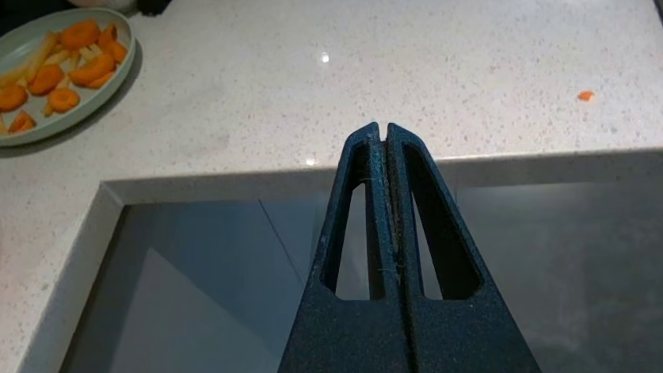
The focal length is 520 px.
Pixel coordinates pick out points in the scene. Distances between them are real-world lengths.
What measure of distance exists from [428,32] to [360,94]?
0.327 feet

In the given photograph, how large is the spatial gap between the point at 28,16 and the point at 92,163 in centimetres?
27.5

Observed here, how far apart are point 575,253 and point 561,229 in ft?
0.223

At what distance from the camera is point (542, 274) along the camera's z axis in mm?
1155

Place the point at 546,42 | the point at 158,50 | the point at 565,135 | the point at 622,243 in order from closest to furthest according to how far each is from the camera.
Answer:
1. the point at 565,135
2. the point at 546,42
3. the point at 158,50
4. the point at 622,243

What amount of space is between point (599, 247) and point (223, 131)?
1024mm

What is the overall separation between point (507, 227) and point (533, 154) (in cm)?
91.2

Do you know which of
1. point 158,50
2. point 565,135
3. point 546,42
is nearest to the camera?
point 565,135

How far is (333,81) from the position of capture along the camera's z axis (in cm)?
46.2

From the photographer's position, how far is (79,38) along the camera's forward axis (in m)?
0.548

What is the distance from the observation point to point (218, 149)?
43.6 cm

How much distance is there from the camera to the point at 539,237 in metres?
1.208

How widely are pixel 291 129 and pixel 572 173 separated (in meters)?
0.224

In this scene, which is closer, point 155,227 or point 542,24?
point 542,24

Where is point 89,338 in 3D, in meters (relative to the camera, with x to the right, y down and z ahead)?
(-0.202, 0.126, 0.435)

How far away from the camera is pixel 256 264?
829 millimetres

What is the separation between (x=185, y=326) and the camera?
599mm

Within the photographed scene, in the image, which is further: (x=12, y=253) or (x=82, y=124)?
(x=82, y=124)

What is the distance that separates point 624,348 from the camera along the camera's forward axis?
3.390ft

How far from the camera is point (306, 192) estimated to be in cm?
42.3

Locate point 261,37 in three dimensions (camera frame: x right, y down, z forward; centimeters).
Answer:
(-7.2, -15.3, 52.5)

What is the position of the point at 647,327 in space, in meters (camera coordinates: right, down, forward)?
(0.644, 0.287, 1.049)

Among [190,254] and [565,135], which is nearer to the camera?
[565,135]
